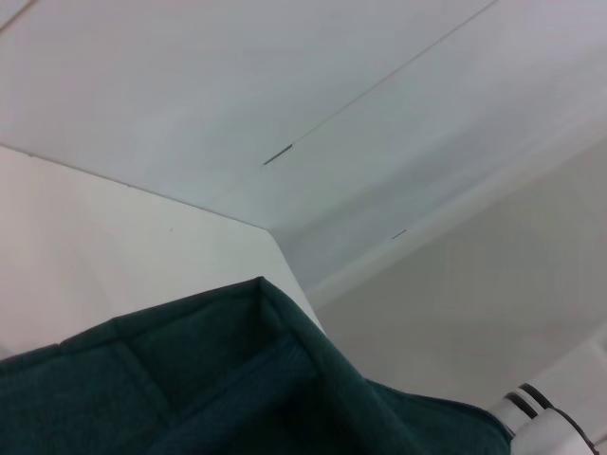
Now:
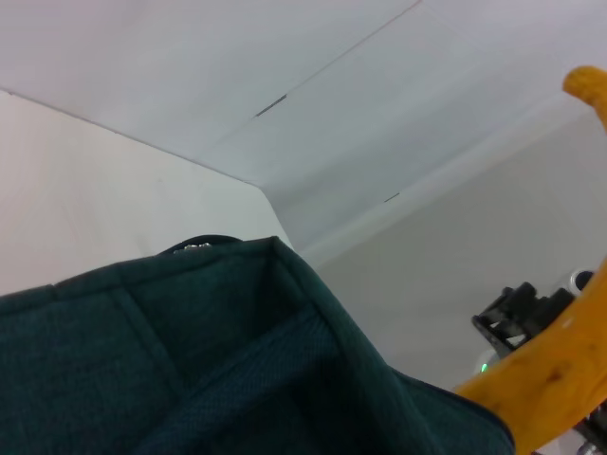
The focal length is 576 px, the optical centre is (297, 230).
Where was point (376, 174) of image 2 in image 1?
[381, 213]
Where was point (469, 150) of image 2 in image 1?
[473, 187]
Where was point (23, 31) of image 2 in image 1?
[43, 100]
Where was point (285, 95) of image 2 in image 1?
[291, 144]
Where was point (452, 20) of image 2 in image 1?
[451, 70]
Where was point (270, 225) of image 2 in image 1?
[277, 265]
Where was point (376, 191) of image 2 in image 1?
[382, 228]
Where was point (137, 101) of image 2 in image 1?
[149, 157]
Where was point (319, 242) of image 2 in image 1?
[327, 278]
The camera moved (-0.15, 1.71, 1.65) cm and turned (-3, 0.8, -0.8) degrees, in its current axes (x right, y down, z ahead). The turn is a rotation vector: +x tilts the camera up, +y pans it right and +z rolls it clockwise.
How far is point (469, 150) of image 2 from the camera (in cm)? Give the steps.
Same point in image 1: (473, 187)
Lens distortion: small
Corrected for the turn = (473, 187) rotated by (3, -0.8, 0.8) degrees = (466, 159)
Parallax in y = 159 - 150 = 9 px, too small to triangulate
Estimated depth ≈ 125.1 cm
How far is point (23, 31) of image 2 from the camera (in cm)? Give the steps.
Same point in image 1: (43, 100)
Lens distortion: small
Corrected for the turn = (43, 100) rotated by (3, -0.8, 0.8) degrees = (32, 63)
Parallax in y = 63 - 31 = 32 px
Pixels from centre = 63 - 230 = -167 px
Depth = (focal length · move down - pixels from centre · move ahead) / parallax = (576 · 1.71 - (-167) · 1.65) / 32 = (984.96 - (-275.55)) / 32 = 1260.51 / 32 = 39.4 cm
